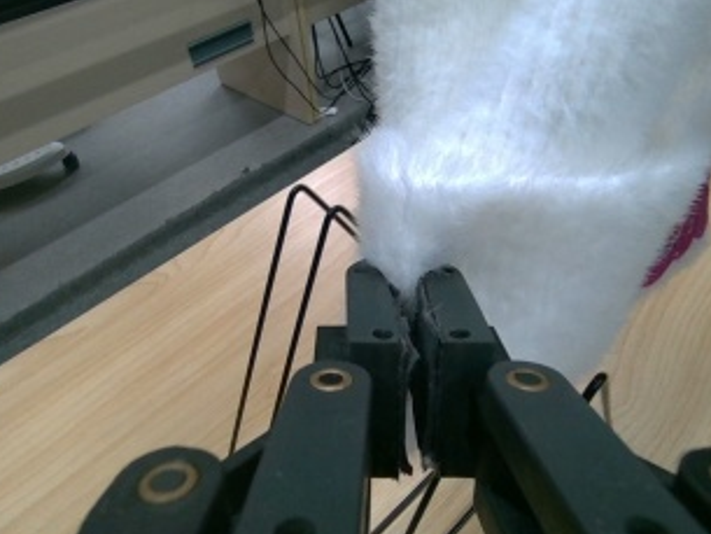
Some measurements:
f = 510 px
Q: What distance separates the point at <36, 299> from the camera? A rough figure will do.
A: 127 cm
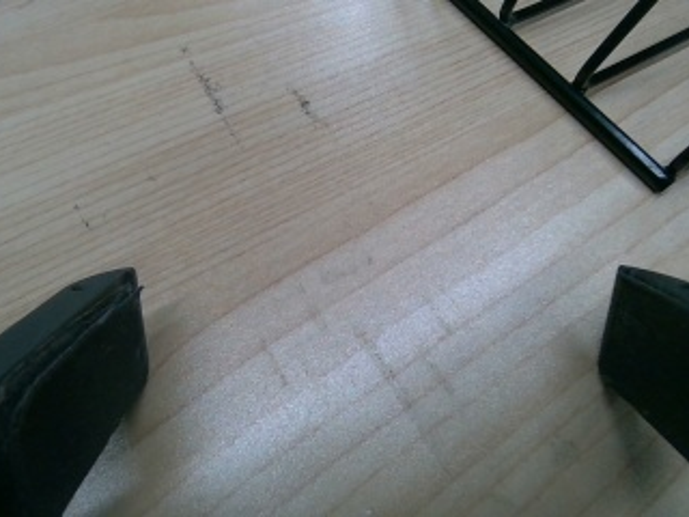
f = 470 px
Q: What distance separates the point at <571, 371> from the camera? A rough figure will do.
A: 10 cm
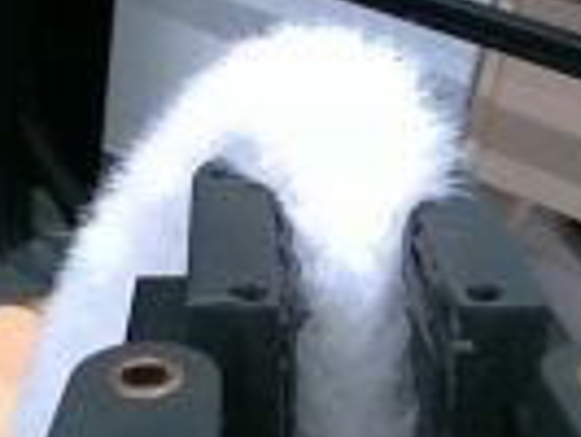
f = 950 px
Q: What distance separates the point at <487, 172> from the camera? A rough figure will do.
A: 151 cm
